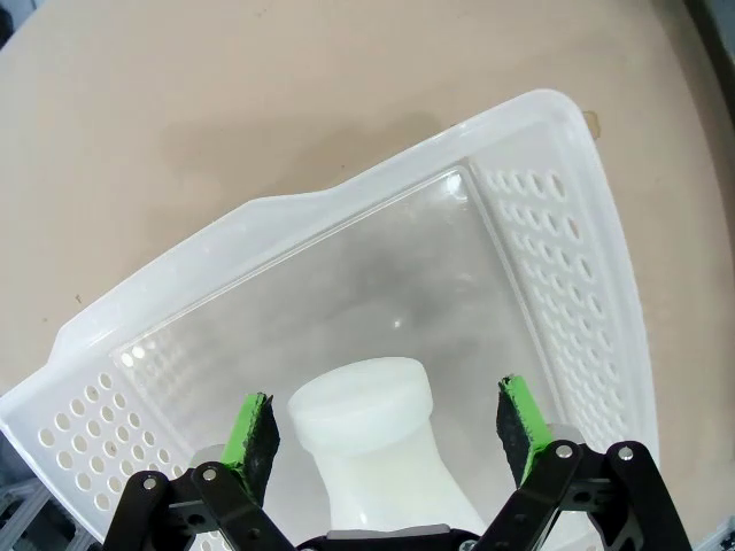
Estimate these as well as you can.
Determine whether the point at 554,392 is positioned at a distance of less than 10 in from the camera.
yes

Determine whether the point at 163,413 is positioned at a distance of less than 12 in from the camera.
yes

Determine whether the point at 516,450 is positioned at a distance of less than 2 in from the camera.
no

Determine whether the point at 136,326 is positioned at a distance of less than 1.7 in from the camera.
no

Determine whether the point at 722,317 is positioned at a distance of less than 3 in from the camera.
no

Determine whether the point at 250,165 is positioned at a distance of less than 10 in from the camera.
yes

